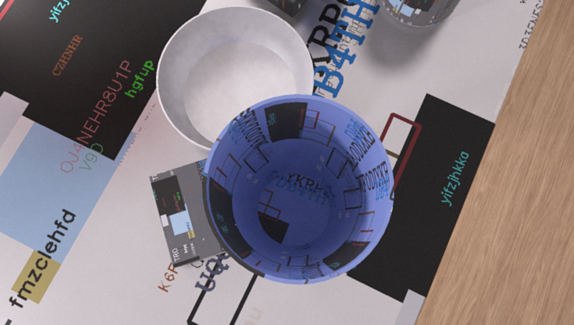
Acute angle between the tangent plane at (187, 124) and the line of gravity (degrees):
33
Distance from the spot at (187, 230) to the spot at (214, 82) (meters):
0.13
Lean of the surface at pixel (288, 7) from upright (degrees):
0
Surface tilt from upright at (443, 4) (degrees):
0
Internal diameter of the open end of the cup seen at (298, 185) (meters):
0.09
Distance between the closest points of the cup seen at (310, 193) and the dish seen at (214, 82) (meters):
0.01
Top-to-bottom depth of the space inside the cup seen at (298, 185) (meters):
0.14
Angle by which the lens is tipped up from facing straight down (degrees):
12
